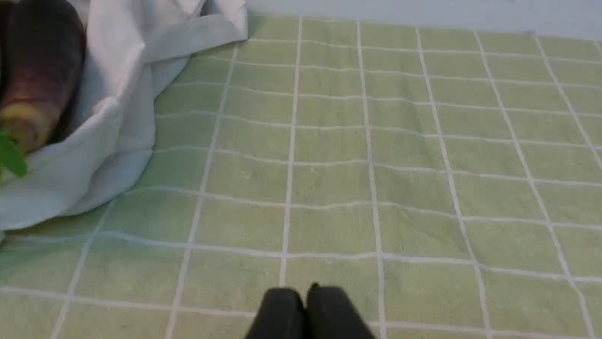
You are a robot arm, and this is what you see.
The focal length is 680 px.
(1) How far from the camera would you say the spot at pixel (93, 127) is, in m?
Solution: It's 0.326 m away.
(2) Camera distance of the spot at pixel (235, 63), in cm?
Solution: About 50.3 cm from the camera.
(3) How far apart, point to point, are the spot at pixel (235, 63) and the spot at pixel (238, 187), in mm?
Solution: The distance is about 151 mm.
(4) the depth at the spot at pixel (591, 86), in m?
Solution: Estimated at 0.523 m.
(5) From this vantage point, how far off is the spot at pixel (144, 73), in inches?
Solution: Estimated at 15.7 in.
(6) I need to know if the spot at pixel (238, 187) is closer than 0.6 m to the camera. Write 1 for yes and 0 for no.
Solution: 1
